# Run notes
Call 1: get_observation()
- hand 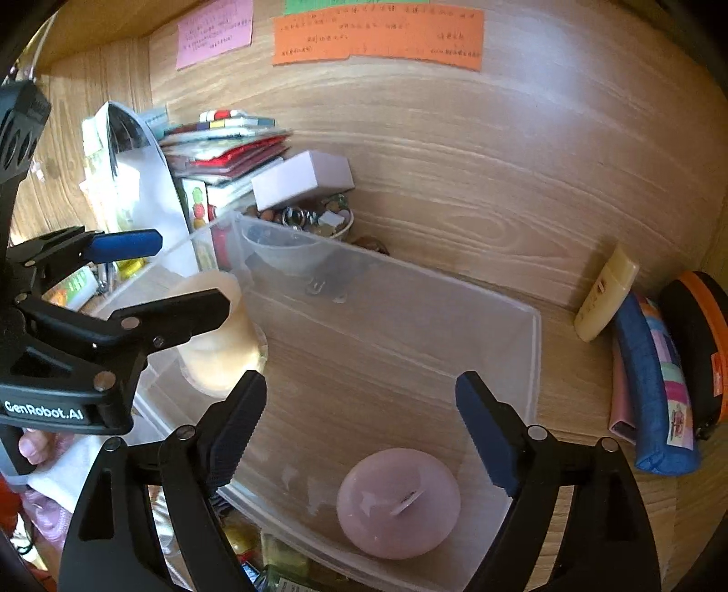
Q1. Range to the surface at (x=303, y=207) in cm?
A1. ~24.4 cm

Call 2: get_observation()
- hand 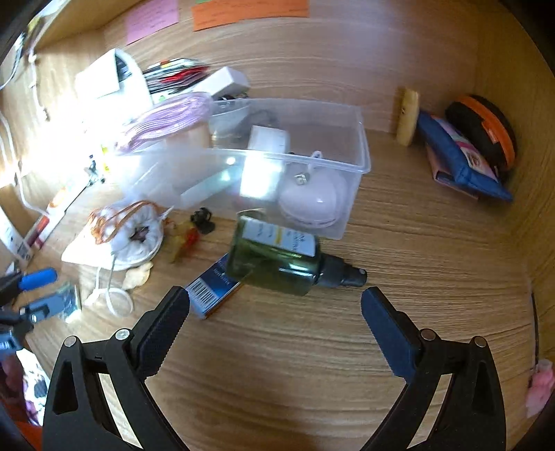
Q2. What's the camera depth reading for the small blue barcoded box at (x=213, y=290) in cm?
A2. ~14.1 cm

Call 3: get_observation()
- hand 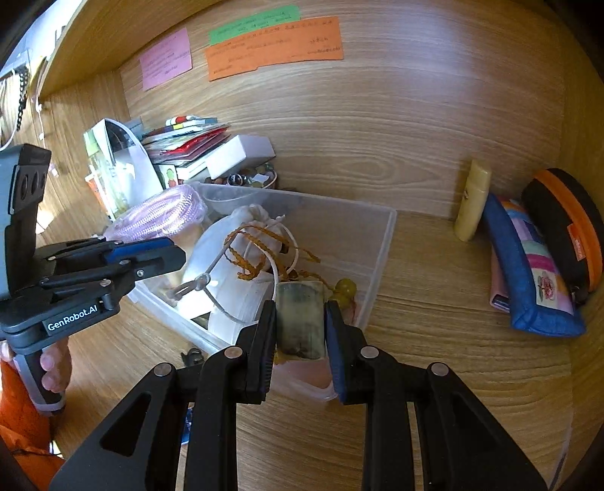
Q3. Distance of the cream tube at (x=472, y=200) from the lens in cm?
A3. ~21.2 cm

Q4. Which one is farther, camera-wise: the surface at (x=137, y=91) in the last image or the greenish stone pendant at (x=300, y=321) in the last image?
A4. The surface at (x=137, y=91) in the last image

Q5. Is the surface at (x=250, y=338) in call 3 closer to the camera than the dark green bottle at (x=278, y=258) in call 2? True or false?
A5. True

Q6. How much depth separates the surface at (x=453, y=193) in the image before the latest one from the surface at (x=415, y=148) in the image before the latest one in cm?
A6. ~8.3 cm

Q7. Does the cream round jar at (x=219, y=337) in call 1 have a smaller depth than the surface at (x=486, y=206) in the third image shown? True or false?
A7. True

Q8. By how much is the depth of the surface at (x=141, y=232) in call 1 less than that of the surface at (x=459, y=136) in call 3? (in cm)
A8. 7.5 cm

